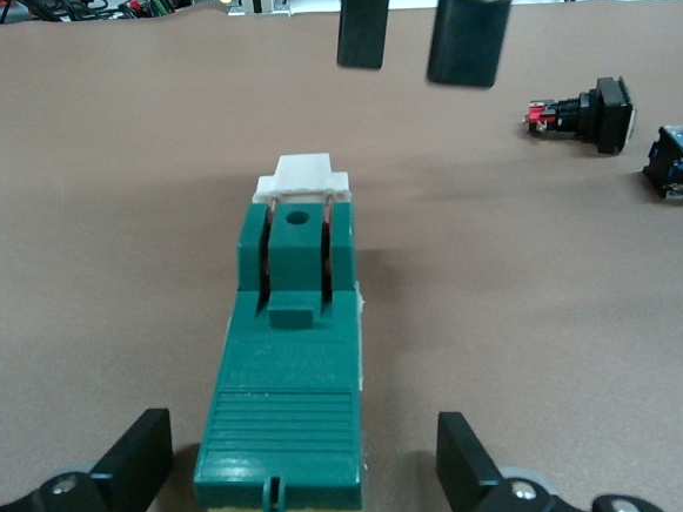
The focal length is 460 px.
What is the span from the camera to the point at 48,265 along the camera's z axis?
226 mm

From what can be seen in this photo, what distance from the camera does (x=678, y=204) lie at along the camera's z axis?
0.856 ft

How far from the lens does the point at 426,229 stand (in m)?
0.246

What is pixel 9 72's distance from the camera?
17.93 inches

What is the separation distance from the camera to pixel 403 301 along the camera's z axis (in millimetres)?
206

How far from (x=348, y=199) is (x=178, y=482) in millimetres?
118

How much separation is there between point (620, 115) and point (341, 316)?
0.247 meters

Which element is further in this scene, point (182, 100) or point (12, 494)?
point (182, 100)

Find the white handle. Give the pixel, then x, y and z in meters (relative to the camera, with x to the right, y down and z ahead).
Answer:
(302, 182), at (-0.016, -0.030, 0.188)

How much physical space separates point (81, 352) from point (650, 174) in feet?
1.059

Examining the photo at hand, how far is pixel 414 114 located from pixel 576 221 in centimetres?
16.0

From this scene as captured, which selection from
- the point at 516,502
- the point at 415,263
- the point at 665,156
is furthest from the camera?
the point at 665,156

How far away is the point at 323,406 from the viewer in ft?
0.428

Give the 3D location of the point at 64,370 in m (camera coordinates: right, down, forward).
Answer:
(-0.111, 0.046, 0.177)

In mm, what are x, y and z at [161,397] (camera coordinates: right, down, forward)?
(-68, 53, 168)

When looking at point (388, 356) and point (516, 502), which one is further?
point (388, 356)

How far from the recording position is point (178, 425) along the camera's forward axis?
0.523 feet

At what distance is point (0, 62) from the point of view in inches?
18.74
